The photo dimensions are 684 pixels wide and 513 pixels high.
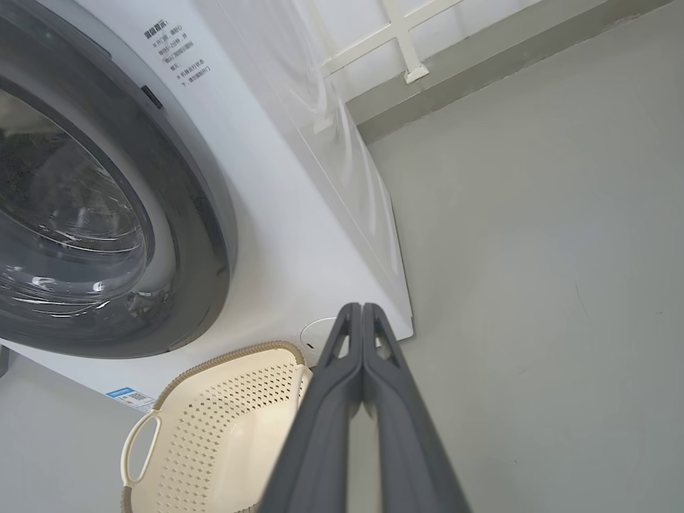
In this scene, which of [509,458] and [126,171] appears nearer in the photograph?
[126,171]

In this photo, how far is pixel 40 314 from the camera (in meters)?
0.45

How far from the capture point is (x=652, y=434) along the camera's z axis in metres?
0.32

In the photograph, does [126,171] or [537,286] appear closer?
[126,171]

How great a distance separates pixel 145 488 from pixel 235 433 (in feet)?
0.50

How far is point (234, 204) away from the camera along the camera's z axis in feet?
1.18

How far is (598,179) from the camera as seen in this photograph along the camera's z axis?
1.827ft

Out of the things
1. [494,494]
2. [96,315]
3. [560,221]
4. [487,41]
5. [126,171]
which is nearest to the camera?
[126,171]

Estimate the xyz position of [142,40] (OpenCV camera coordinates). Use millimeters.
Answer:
(-151, -164, 262)

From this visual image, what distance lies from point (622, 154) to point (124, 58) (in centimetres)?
70.9

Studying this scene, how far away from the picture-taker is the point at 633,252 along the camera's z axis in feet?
1.47

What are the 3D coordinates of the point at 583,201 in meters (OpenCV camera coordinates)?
(0.389, -0.089, 0.544)

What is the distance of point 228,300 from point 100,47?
298 millimetres

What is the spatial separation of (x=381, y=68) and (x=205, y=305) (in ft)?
3.00

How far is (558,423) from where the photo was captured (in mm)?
366

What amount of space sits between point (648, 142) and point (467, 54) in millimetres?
579

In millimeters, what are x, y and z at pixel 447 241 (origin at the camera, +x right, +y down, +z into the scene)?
(196, -26, 638)

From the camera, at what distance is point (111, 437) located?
75.2 centimetres

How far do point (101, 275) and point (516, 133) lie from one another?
81.3 centimetres

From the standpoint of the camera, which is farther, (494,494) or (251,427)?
(251,427)

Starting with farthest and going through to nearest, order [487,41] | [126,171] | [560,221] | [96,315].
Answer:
1. [487,41]
2. [560,221]
3. [96,315]
4. [126,171]

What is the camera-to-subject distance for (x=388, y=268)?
50.8 cm

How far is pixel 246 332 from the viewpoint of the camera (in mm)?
502
